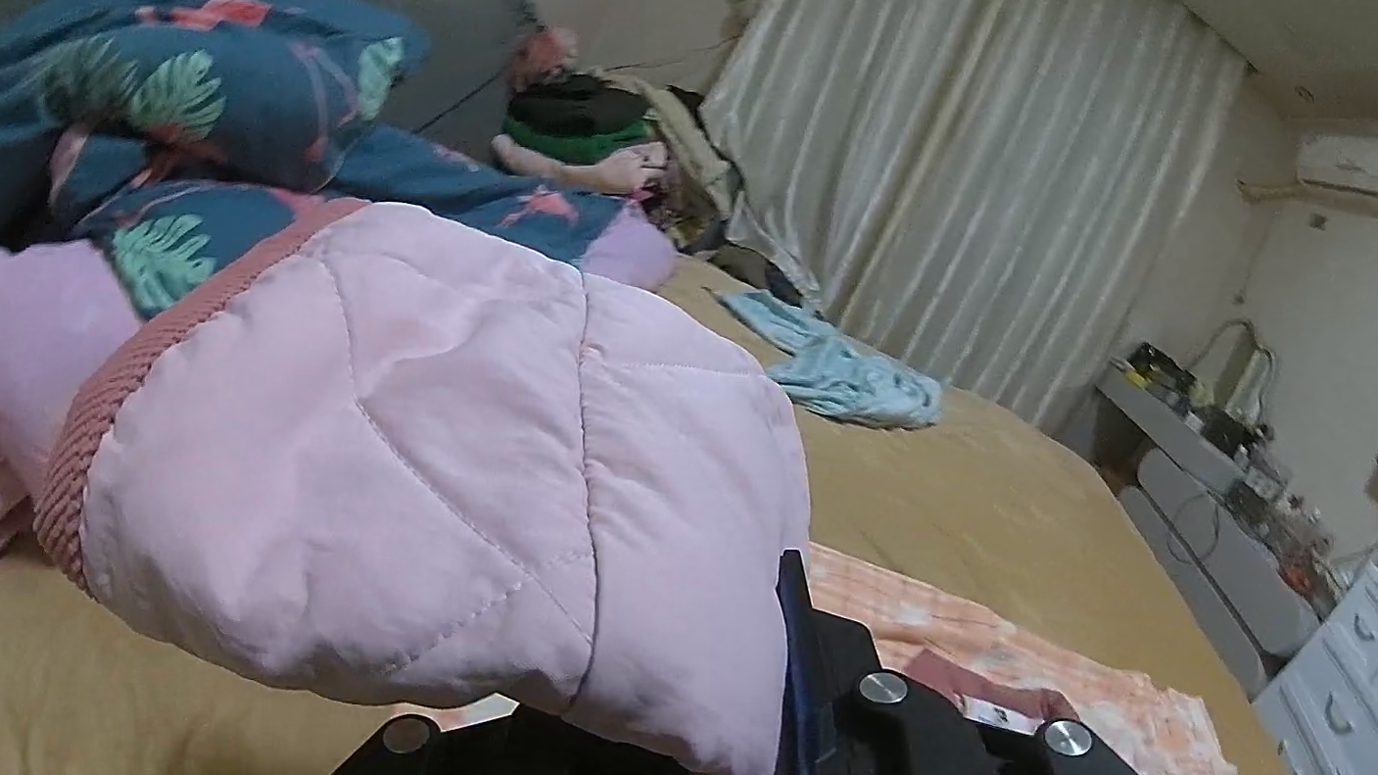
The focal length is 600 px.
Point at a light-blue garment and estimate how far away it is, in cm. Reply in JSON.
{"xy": [841, 380], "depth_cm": 118.6}
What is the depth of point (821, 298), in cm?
263.7
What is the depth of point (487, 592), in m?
0.057
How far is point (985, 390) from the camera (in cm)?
279.1
